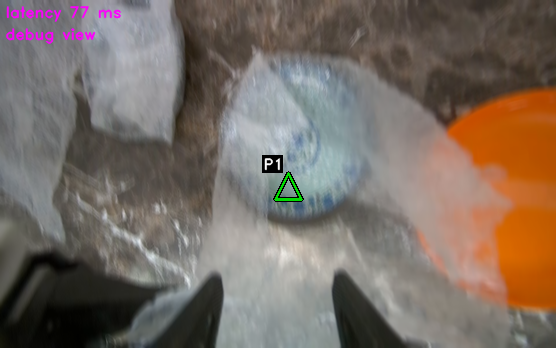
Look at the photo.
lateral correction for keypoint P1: right
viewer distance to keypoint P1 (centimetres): 20.6
